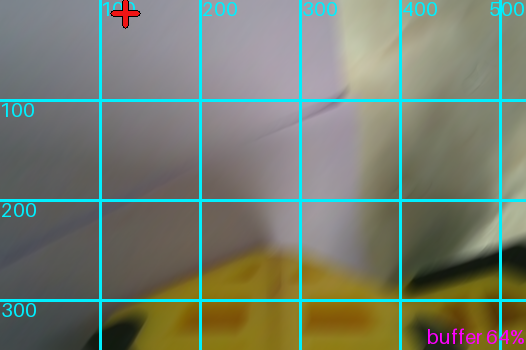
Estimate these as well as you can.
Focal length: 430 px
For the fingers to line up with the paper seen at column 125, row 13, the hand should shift 2.3cm to the left.
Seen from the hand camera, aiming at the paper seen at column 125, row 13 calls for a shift up.
